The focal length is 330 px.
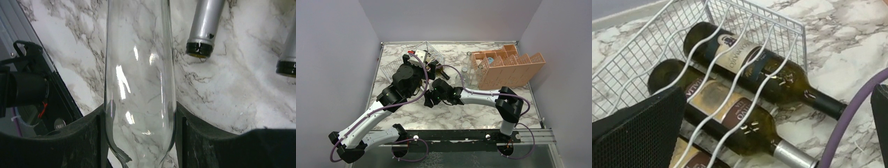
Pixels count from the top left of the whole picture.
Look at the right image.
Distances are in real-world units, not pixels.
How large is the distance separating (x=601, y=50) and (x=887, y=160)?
0.65 meters

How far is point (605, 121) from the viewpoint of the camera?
10.9cm

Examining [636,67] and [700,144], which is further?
[636,67]

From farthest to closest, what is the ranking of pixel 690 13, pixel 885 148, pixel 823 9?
pixel 690 13
pixel 823 9
pixel 885 148

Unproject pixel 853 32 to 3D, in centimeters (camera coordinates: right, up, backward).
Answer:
(21.5, 9.7, -59.5)

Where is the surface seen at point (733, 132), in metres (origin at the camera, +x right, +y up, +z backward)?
(-0.006, -0.059, -0.424)

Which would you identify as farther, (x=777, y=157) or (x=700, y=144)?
(x=700, y=144)

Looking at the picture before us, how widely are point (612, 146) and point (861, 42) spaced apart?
1.818ft

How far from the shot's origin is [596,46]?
69.2cm

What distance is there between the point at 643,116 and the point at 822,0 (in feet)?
1.96

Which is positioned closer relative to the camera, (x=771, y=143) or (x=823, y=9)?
(x=771, y=143)

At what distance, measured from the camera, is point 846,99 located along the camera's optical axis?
1.740 feet

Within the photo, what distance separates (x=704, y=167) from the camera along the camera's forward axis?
443 mm

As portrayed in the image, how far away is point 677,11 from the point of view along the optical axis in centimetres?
69.9

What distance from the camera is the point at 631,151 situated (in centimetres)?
11.0

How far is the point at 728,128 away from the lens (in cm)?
46.4

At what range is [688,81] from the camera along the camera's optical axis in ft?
1.66

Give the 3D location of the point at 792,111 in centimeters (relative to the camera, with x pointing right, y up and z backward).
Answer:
(8.8, -4.5, -53.9)

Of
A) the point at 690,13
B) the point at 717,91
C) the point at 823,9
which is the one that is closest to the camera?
the point at 717,91

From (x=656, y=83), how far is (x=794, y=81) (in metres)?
0.21

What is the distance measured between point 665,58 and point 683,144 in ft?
0.76

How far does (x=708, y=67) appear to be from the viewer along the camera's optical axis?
53.6 centimetres

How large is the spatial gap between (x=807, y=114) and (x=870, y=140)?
0.11m
